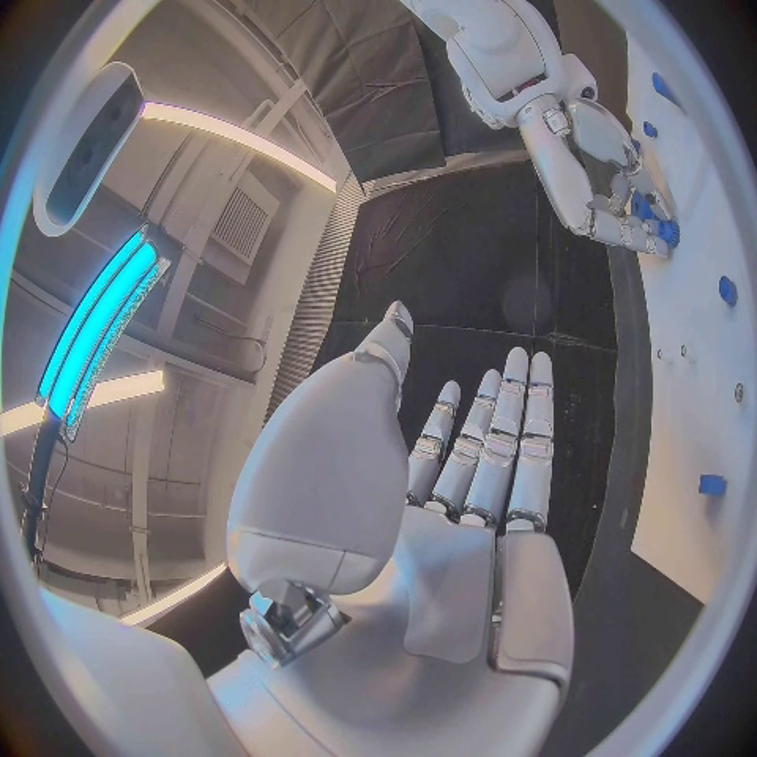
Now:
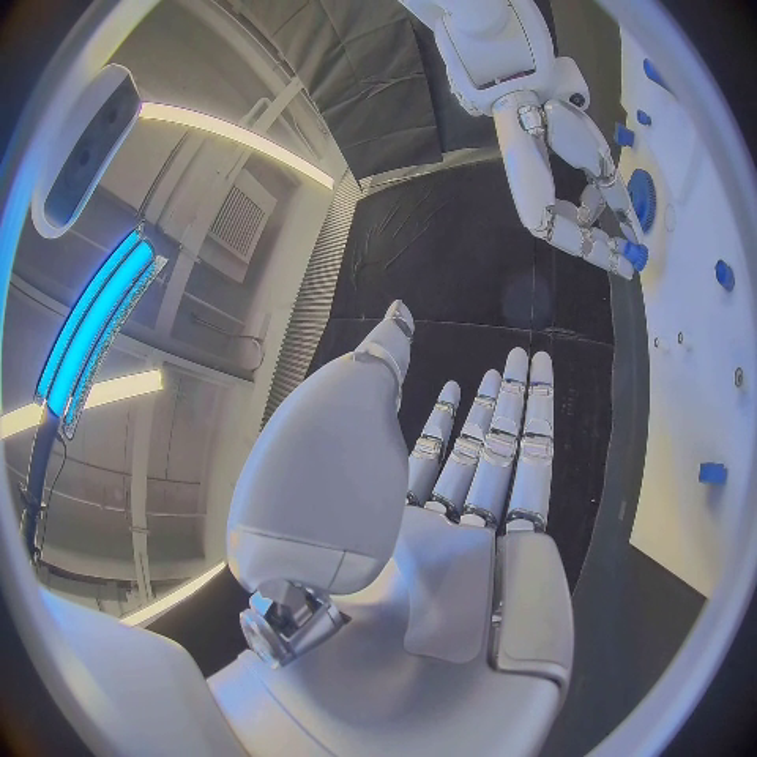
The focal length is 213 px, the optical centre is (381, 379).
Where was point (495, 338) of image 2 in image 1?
[496, 340]
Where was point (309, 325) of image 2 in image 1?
[312, 328]
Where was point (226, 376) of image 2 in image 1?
[228, 377]
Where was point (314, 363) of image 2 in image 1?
[316, 365]
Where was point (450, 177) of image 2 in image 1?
[453, 181]
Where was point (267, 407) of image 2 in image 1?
[268, 409]
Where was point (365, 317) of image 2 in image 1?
[368, 321]
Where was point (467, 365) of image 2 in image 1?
[467, 365]
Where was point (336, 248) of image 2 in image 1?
[339, 251]
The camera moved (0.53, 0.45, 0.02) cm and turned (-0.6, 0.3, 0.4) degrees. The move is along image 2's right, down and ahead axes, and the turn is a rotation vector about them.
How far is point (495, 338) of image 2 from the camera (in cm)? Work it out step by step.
In image 1: (496, 340)
Lens distortion: too large to triangulate
Depth by eye ≈ 72.9 cm
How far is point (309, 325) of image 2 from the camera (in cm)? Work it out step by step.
In image 1: (312, 328)
Lens distortion: too large to triangulate
Depth by eye ≈ 146.7 cm
